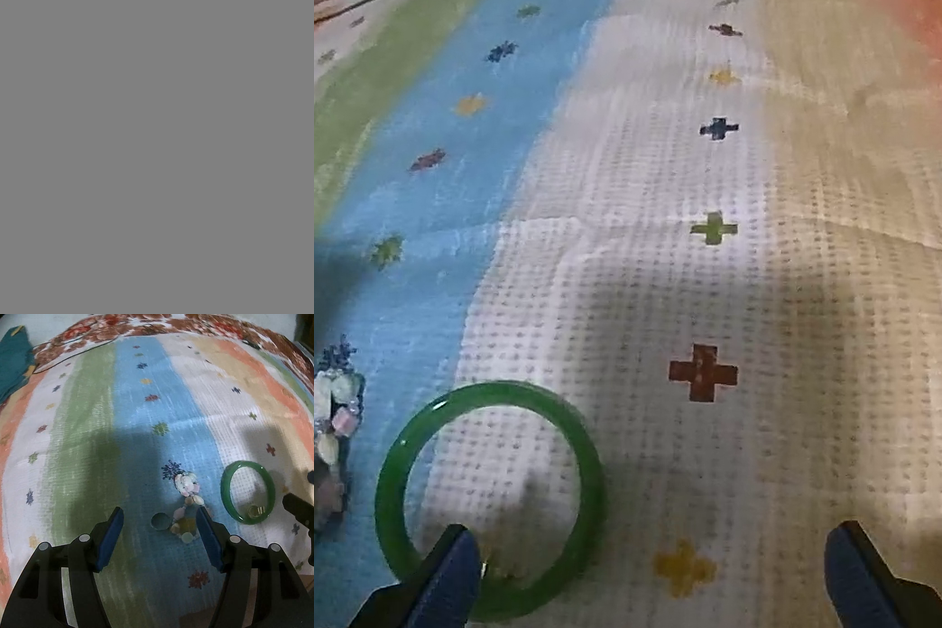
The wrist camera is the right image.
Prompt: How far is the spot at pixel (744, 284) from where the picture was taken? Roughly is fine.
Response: ~0.18 m

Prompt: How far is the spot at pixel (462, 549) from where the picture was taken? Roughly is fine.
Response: ~0.10 m

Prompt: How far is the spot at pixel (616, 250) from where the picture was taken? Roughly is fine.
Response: ~0.20 m

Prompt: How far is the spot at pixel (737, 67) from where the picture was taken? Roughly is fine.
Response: ~0.27 m

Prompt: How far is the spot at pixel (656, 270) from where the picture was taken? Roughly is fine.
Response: ~0.19 m

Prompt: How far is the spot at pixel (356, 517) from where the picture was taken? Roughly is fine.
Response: ~0.16 m

